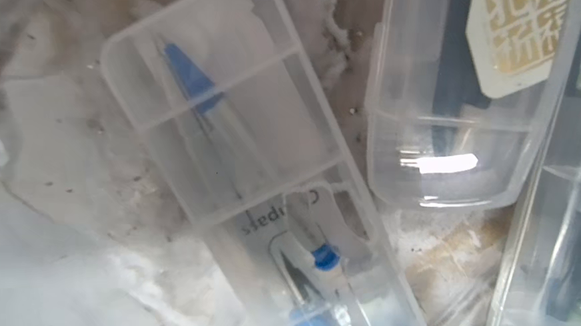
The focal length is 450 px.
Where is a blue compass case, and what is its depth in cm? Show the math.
Pixel: (264, 190)
Endpoints: (212, 253), (359, 173)
Span in the image = √((359 - 212)² + (253 - 173)²) = 167 px
True span ≈ 4.7 cm
Distance = focal length × true span / span in the image = 450 × 4.7 / 167 = 12.7 cm
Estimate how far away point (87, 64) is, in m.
0.111
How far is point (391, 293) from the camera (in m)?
0.140
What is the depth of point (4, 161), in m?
0.116
